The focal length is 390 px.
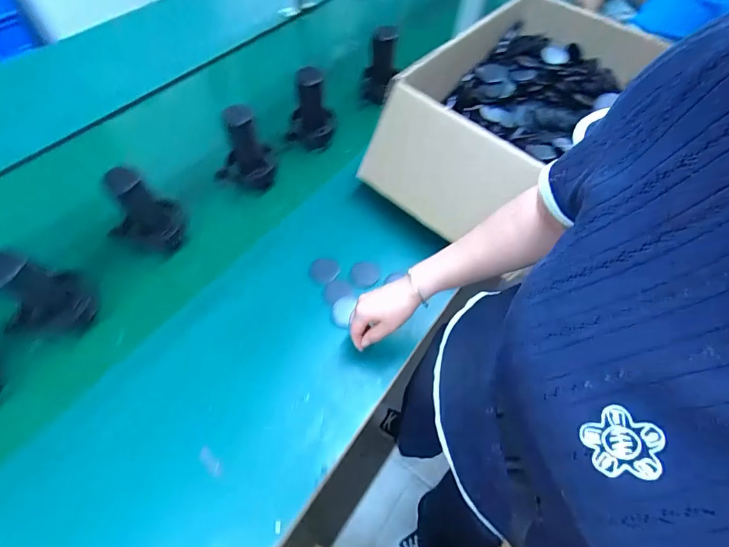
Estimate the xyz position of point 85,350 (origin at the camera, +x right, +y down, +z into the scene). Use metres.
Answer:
(-0.463, 0.127, 0.639)

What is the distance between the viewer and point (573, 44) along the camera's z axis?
87.2 centimetres

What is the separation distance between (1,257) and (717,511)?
70.9cm

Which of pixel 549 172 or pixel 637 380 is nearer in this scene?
pixel 637 380

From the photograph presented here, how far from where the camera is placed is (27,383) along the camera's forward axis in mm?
598

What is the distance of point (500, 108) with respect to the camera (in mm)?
826

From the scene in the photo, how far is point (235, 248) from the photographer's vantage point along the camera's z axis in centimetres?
74.4

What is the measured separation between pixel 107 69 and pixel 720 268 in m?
1.655

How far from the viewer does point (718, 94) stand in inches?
7.21

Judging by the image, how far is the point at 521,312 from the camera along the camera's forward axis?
26.2 centimetres

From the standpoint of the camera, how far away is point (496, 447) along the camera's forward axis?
353mm

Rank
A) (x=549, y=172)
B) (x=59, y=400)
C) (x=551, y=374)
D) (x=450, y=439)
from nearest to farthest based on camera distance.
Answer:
(x=551, y=374)
(x=549, y=172)
(x=450, y=439)
(x=59, y=400)

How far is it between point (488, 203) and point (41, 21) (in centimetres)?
193.4

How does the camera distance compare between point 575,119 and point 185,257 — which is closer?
point 185,257

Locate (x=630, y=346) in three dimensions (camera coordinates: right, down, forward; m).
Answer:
(0.143, 0.039, 0.207)

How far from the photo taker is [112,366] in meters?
0.654

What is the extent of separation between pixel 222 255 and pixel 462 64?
631mm

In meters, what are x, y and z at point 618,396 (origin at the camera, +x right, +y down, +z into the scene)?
(0.140, 0.068, 0.212)

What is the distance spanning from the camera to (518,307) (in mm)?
268

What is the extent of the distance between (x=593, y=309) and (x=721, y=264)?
60mm

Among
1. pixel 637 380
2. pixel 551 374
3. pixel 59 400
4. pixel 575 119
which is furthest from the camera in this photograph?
pixel 575 119

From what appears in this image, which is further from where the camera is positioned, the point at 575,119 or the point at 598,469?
the point at 575,119

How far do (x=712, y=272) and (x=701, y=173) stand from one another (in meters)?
0.048
